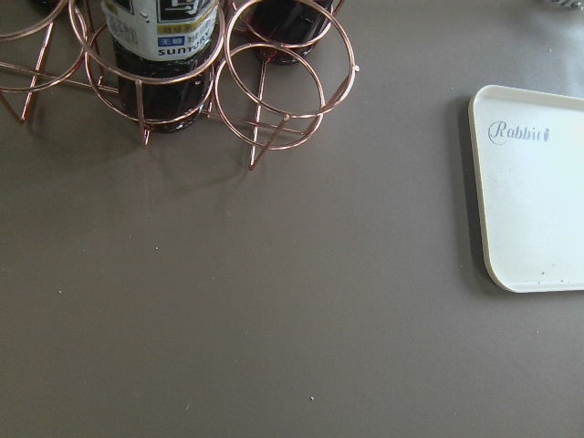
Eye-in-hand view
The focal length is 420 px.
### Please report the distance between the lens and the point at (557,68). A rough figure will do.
20 inches

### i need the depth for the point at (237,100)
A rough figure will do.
15 inches

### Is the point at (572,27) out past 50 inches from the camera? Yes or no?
no

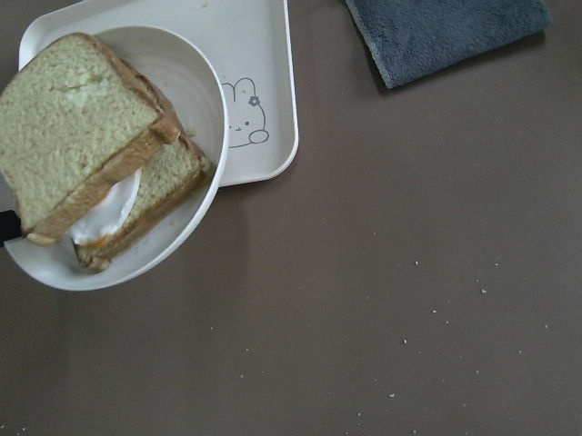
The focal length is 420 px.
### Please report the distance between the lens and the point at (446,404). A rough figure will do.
12 inches

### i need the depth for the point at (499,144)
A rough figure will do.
12 inches

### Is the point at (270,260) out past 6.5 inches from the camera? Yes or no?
yes

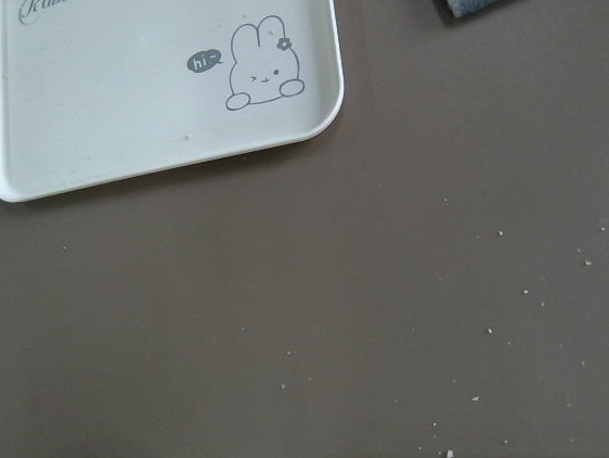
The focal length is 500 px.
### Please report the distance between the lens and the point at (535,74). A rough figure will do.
12 inches

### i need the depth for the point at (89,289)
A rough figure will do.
15 inches

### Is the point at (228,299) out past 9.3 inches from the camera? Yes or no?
yes

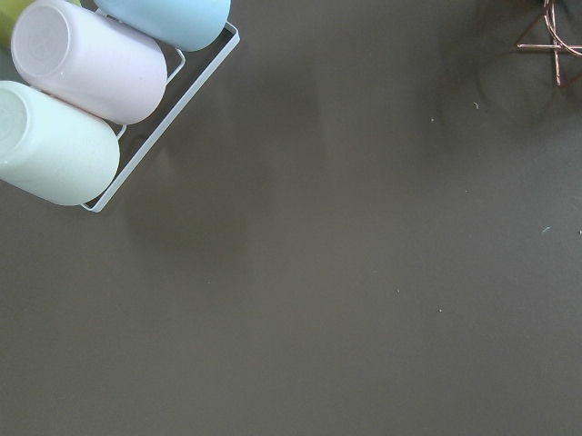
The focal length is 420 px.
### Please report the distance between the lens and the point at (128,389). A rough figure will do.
15 inches

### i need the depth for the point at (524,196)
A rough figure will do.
16 inches

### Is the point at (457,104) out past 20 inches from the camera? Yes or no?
no

